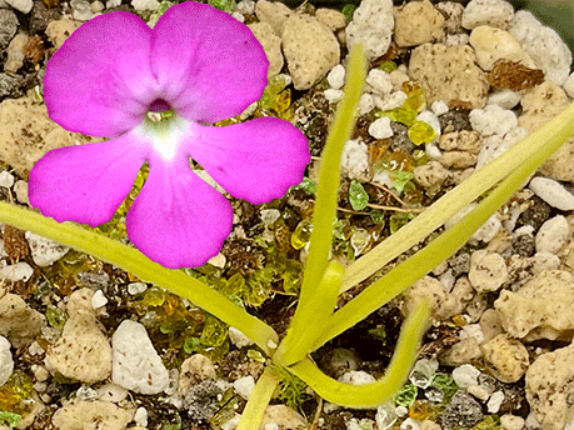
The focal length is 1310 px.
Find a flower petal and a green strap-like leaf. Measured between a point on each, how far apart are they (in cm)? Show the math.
Flower petal: at (101, 76), depth ≈ 14.3 cm
Green strap-like leaf: at (379, 385), depth ≈ 13.0 cm
Offset in the image plane ≈ 4.4 cm
Depth offset = 14.3 - 13.0 = 1.3 cm
Distance = √(offset in the image plane² + depth offset²) = √(4.4² + 1.3²) = 4.6 cm
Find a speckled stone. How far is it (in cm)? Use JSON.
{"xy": [90, 421], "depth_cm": 15.5}
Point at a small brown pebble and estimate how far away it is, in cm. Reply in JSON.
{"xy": [514, 75], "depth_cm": 16.2}
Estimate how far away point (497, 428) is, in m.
0.158
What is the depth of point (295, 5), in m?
0.167
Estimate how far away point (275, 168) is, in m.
0.144
